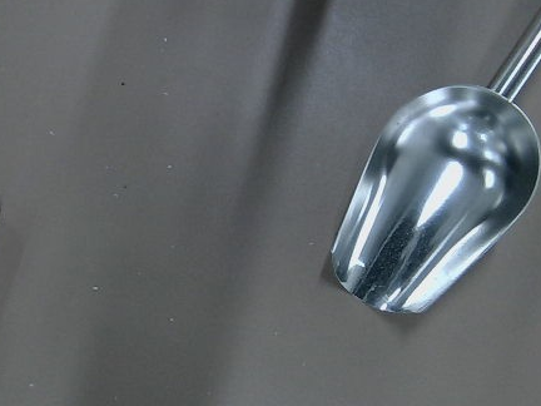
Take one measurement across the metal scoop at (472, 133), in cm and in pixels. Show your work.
True span: about 8.5 cm
Edges: (429, 92), (533, 190)
Apparent span = sqrt((533 - 429)^2 + (190 - 92)^2) = 143 px
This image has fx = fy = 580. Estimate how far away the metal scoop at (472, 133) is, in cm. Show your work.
Depth = focal length * true span / apparent span = 580 * 8.5 / 143 = 34.5 cm
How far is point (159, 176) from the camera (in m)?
0.396
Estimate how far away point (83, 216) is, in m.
0.394
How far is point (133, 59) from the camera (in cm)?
40.7
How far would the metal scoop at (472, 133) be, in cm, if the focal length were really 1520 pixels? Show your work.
Depth = focal length * true span / apparent span = 1520 * 8.5 / 143 = 90.3 cm
